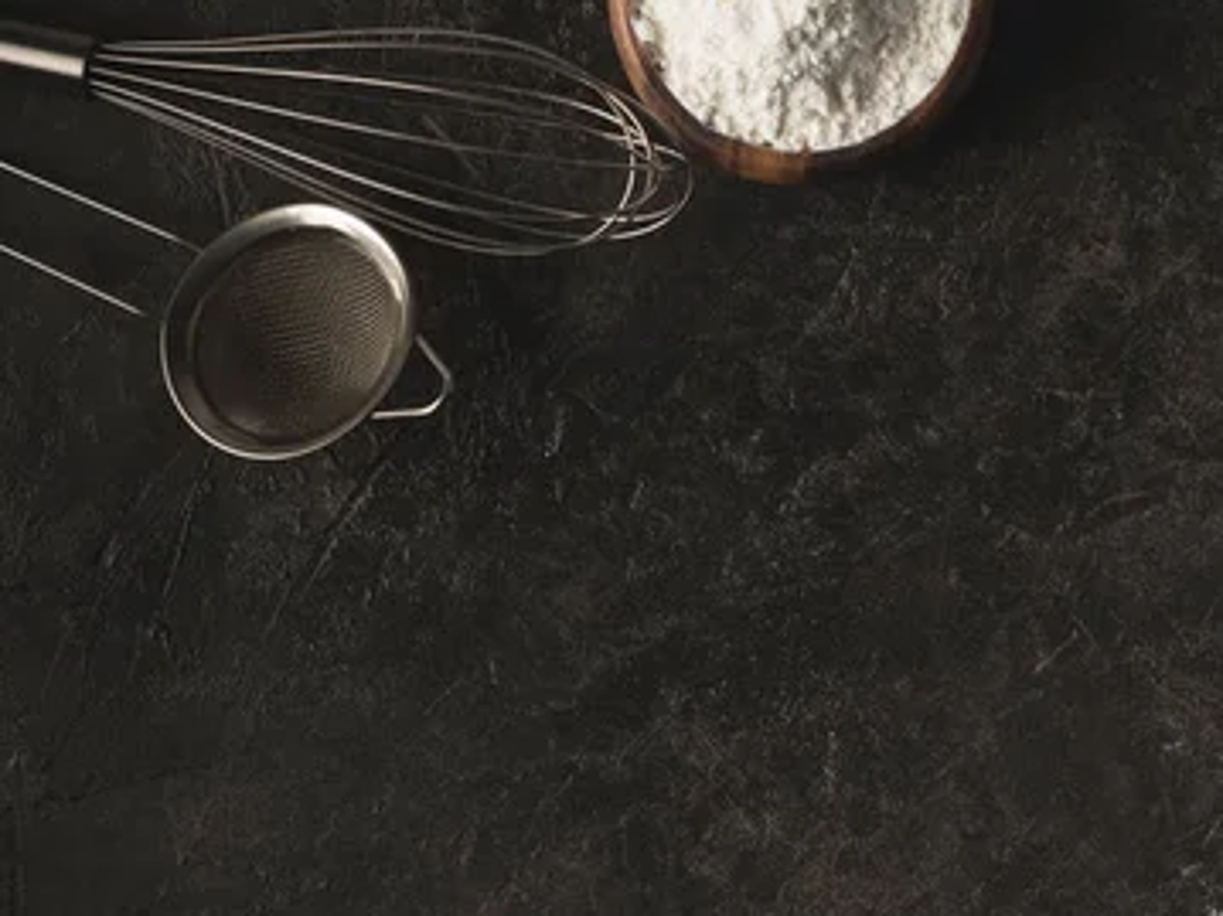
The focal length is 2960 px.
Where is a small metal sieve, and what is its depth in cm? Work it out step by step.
Pixel: (291, 335)
Edges: (172, 400), (403, 267)
Size in the image = sqrt((403 - 172)**2 + (400 - 267)**2) = 267 px
Real size ~ 7.5 cm
Depth = focal length * real size / size in the image = 2960 * 7.5 / 267 = 83.1 cm
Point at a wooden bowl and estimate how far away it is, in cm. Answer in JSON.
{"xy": [768, 154], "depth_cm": 80.5}
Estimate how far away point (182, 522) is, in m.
0.833
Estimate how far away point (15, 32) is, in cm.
82.4
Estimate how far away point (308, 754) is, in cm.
82.9
